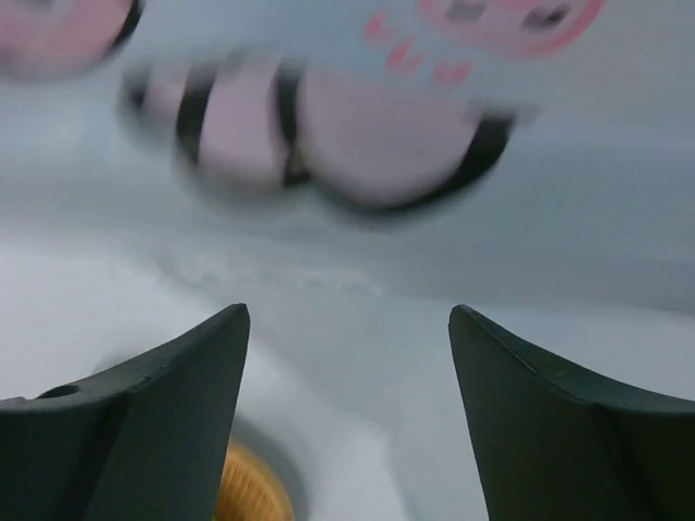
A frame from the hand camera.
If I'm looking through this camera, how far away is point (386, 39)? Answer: 250 millimeters
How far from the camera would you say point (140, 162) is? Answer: 299 millimeters
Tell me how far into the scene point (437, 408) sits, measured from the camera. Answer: 277 millimeters
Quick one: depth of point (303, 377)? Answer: 295 millimeters
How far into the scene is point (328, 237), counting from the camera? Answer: 276 millimeters
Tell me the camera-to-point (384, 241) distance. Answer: 268 millimeters
